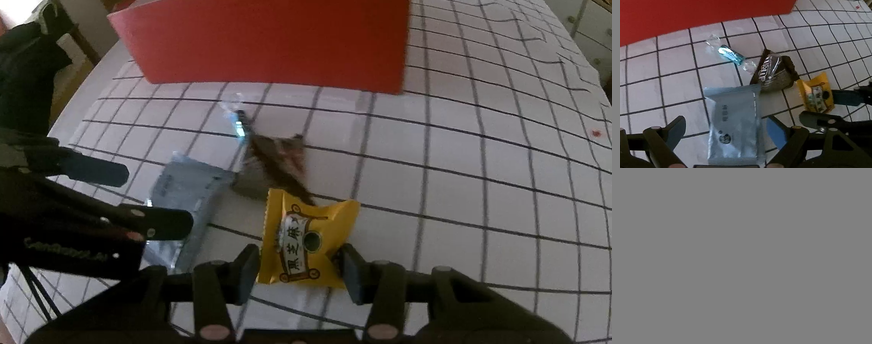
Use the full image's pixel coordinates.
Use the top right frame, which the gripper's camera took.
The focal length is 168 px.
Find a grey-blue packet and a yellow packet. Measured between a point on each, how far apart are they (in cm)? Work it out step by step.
Grey-blue packet: at (734, 121), depth ≈ 15.8 cm
Yellow packet: at (816, 96), depth ≈ 16.7 cm
Difference in the image plane ≈ 9.5 cm
Depth difference = 16.7 − 15.8 = 0.9 cm
Straight-line distance = √(difference in the image plane² + depth difference²) = √(9.5² + 0.9²) = 9.5 cm
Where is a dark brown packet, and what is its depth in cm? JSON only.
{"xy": [773, 72], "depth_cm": 17.2}
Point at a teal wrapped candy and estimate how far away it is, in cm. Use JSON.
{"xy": [730, 55], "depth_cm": 20.3}
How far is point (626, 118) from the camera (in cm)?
17.3
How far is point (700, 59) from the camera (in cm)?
20.9
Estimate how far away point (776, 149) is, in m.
0.17
